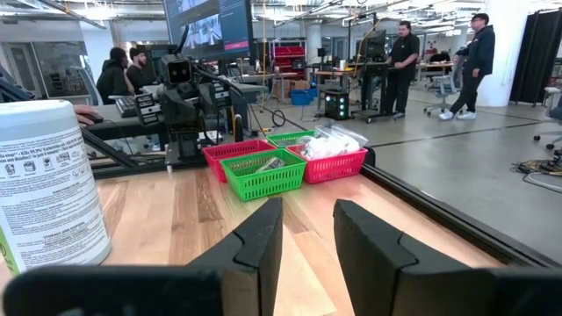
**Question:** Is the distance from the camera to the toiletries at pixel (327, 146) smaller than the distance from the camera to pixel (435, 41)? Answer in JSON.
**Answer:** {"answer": true}

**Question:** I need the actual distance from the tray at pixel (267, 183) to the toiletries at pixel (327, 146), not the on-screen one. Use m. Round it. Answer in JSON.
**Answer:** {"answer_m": 0.16}

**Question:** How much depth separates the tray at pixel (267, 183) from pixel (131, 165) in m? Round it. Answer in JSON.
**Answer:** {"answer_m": 0.14}

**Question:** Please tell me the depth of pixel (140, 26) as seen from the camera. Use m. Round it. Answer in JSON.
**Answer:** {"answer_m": 4.98}

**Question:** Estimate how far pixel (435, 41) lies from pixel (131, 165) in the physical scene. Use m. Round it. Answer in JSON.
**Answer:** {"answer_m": 6.36}

